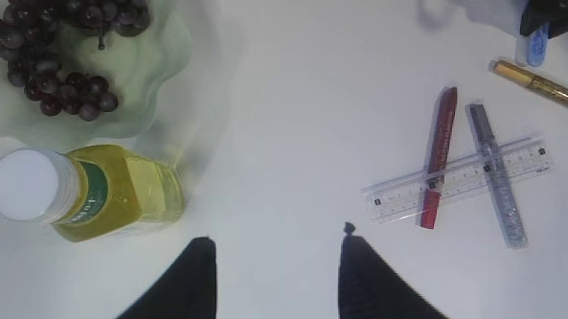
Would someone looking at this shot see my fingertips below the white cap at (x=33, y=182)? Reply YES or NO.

YES.

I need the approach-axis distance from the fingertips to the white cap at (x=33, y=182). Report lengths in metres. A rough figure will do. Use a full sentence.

Looking down the gripper's axis, the fingertips are behind the white cap at (x=33, y=182) by 0.12 metres.

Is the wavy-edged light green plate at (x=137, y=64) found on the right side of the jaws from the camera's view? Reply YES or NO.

NO

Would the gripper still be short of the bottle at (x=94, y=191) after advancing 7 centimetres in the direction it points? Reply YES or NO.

YES

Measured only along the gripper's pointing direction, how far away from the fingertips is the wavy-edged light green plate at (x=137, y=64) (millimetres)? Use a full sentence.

The gripper's remaining advance to be level with the wavy-edged light green plate at (x=137, y=64) is 365 millimetres.

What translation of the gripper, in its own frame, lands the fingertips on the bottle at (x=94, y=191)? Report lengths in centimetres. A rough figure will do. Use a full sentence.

Measured from the fingertips in the gripper's own frame, the bottle at (x=94, y=191) lies 11 centimetres left, 5 centimetres down and 15 centimetres forward.

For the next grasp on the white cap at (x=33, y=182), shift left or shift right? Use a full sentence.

The white cap at (x=33, y=182) lies to the gripper's left.

